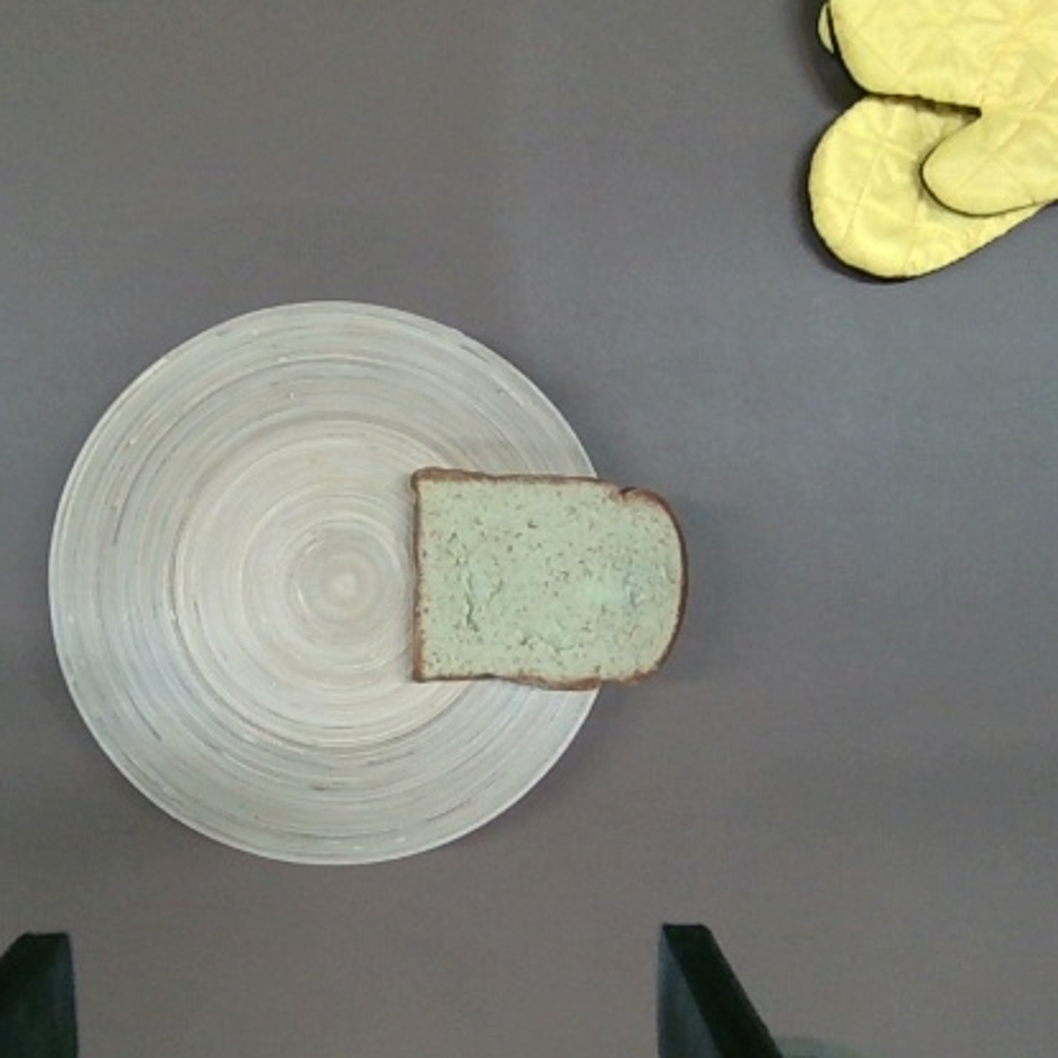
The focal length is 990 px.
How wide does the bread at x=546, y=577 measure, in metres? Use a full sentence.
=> In reality, the bread at x=546, y=577 is 0.140 metres wide.
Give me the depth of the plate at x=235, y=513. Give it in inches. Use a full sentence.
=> The estimated depth of the plate at x=235, y=513 from the camera is 21.5 inches.
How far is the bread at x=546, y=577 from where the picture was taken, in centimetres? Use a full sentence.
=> The camera is separated from the bread at x=546, y=577 by 51.0 centimetres.
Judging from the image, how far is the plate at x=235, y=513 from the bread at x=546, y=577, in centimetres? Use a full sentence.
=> The real-world distance between the plate at x=235, y=513 and the bread at x=546, y=577 is approximately 17.4 centimetres.
